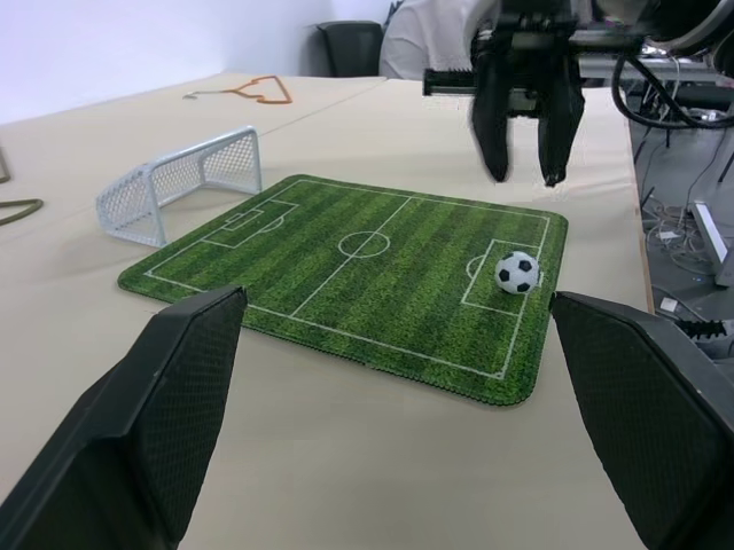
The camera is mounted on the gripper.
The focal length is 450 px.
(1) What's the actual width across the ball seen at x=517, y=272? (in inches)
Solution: 0.9 in wide.
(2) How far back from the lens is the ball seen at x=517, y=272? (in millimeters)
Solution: Approximately 232 mm.
